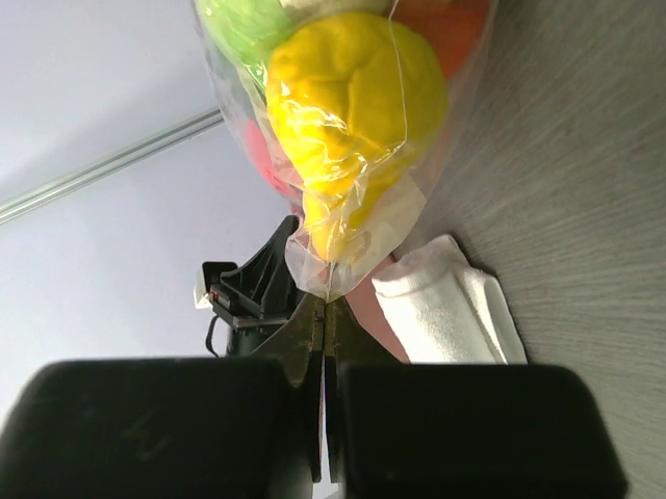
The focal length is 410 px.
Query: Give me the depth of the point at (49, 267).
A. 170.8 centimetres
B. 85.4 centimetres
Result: B
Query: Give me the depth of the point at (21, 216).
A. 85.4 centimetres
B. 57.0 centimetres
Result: A
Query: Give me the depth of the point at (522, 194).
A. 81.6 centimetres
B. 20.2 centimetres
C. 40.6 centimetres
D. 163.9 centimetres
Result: B
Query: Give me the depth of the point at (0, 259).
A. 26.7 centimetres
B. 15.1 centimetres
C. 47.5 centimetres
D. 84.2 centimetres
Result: D
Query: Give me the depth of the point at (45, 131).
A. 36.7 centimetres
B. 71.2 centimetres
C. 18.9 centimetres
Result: B
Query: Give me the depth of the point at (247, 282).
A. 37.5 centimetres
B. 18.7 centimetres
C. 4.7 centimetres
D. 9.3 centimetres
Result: A
